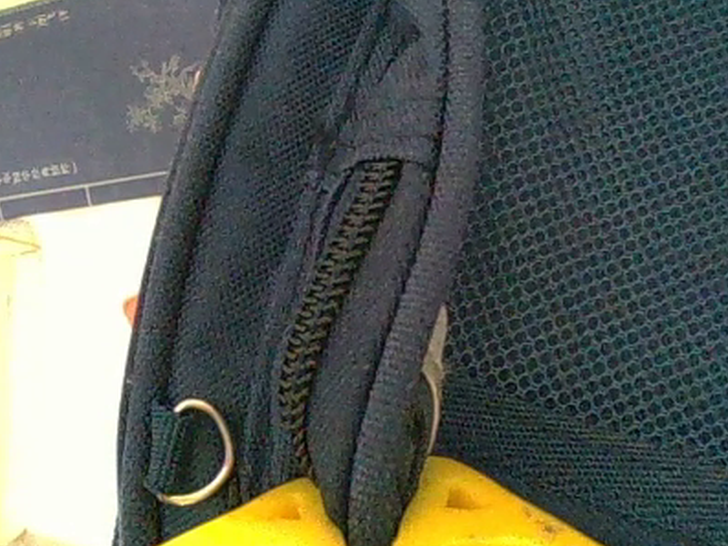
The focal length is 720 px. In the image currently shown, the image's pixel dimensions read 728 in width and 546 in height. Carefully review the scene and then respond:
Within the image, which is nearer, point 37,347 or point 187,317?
point 187,317

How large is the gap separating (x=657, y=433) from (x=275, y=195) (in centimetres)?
6.5

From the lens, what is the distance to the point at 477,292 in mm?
105

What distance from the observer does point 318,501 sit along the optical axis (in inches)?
3.25

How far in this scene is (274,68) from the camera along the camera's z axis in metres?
0.101

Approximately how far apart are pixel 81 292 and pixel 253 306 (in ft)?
0.798

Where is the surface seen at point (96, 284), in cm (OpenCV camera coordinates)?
(-11.7, 0.5, 31.6)

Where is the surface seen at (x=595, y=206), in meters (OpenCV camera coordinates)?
(0.034, -0.010, 0.106)

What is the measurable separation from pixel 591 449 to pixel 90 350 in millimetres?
267

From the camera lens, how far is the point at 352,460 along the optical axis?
8.1 centimetres

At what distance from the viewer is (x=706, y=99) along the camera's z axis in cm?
11.1

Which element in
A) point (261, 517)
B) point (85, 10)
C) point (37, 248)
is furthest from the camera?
point (37, 248)

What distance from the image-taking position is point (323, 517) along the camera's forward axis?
7.9cm

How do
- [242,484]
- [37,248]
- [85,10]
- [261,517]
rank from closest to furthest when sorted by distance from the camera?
[261,517] < [242,484] < [85,10] < [37,248]

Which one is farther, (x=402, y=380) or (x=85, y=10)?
(x=85, y=10)

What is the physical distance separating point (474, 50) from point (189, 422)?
6.2cm

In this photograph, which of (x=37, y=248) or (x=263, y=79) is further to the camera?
(x=37, y=248)

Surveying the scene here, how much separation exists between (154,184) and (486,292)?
21.4 centimetres

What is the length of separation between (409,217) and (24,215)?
275 millimetres

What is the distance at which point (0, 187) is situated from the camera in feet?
1.028

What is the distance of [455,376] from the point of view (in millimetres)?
105

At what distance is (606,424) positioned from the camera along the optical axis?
0.105m

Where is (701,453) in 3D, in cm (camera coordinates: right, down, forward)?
(4.9, 2.6, 10.5)
